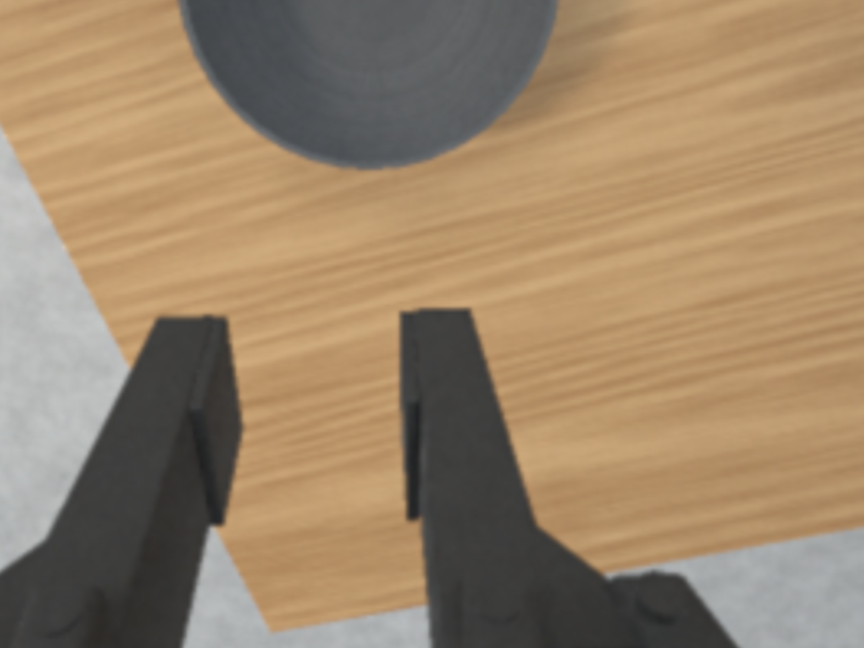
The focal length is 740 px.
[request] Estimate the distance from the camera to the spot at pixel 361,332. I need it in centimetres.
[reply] 36.6
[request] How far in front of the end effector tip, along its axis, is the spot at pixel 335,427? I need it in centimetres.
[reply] 20.0
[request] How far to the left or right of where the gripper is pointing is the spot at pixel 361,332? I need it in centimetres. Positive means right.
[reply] 0.5
